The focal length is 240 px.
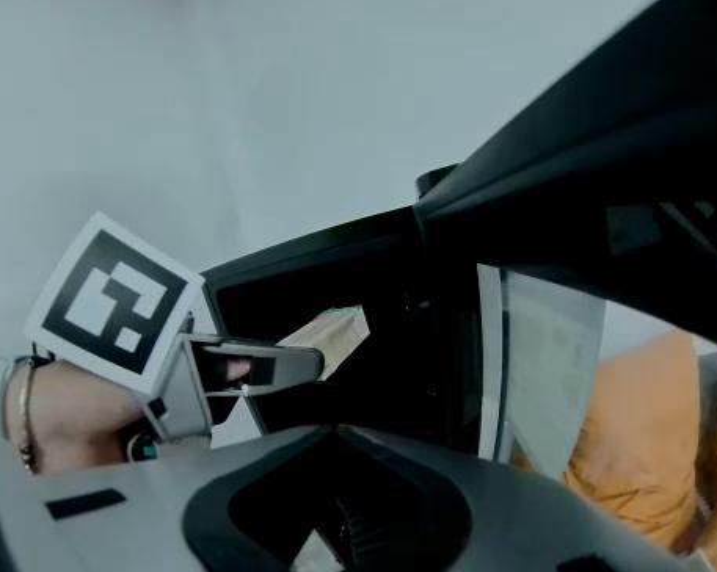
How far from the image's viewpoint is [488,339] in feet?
0.440

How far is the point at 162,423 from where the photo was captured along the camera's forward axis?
0.077m

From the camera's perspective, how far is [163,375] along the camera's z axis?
0.082m

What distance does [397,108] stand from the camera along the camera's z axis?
0.476 m

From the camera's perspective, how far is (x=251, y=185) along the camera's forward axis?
2.134 feet

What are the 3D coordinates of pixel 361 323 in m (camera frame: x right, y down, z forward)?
(0.004, 0.044, 0.272)

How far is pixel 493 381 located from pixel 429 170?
18.78 inches

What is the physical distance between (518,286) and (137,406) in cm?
19.3

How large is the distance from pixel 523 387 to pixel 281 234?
0.663 metres

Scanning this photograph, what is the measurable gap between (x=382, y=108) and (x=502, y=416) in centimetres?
60.9

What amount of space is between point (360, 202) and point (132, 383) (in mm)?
563

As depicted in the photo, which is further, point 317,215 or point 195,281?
point 317,215

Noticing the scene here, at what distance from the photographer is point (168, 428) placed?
79 millimetres

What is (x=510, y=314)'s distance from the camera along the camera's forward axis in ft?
0.393

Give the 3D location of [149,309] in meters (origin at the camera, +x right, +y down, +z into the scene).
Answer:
(-0.092, 0.008, 0.082)

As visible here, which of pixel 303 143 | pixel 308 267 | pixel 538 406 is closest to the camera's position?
pixel 538 406

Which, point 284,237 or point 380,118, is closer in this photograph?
point 380,118

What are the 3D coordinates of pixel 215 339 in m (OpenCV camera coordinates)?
(-0.078, 0.028, 0.114)

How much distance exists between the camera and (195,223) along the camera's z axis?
0.647 m

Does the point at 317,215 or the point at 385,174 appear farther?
the point at 317,215

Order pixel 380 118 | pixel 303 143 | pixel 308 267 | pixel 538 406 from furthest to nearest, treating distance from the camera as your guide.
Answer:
pixel 303 143
pixel 380 118
pixel 308 267
pixel 538 406

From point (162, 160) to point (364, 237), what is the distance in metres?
0.775

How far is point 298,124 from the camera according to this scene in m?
0.566
